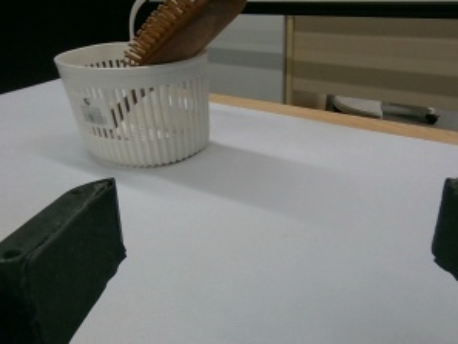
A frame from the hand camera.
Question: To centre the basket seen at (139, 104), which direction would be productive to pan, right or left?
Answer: left

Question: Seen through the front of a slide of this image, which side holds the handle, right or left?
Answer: left

